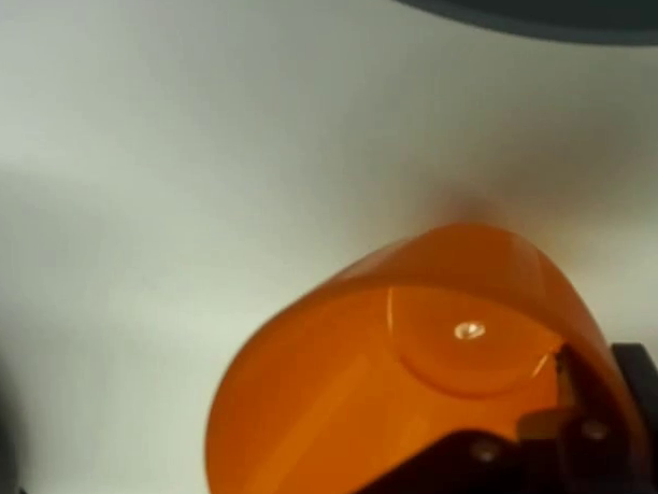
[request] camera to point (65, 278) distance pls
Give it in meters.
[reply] 0.245 meters.
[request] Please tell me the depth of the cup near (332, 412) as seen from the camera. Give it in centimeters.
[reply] 19.2 centimeters.
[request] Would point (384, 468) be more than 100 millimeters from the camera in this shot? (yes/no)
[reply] Yes.
